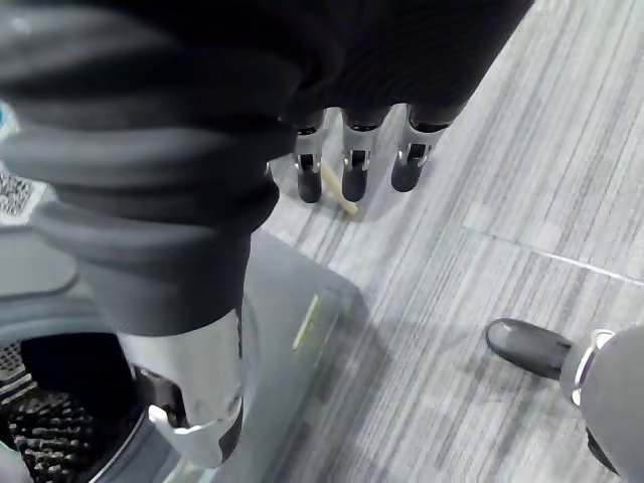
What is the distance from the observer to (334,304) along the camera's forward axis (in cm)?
57.5

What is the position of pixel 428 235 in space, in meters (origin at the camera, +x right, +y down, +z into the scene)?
(0.226, -0.034, 0.600)

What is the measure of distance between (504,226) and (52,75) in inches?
25.02

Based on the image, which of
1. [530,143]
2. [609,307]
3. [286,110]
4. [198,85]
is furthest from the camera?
[530,143]

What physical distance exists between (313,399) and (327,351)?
9.8 centimetres

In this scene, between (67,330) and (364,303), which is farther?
(364,303)

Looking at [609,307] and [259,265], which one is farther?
[609,307]

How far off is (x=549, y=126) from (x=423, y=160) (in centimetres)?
58.9

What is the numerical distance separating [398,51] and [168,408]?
8.6 cm

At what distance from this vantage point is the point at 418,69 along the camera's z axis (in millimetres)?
68

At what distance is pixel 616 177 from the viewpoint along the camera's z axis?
1.633 feet

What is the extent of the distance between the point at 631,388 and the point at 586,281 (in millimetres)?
371

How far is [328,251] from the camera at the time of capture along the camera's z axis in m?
0.685

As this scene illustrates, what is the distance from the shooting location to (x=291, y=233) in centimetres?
74.0

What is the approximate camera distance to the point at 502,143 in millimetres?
585

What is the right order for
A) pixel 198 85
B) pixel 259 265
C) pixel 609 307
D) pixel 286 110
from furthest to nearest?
pixel 609 307, pixel 259 265, pixel 286 110, pixel 198 85

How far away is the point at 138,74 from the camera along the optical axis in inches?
1.46

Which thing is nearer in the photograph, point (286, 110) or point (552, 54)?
point (286, 110)

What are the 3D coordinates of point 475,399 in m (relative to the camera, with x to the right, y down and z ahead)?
(0.269, 0.243, 0.504)

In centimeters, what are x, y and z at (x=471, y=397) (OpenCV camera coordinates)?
(26.3, 24.1, 50.6)

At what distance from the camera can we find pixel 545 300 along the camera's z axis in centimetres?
49.8

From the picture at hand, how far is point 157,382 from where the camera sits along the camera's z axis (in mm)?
58

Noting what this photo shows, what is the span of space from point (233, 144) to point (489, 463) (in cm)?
62.4
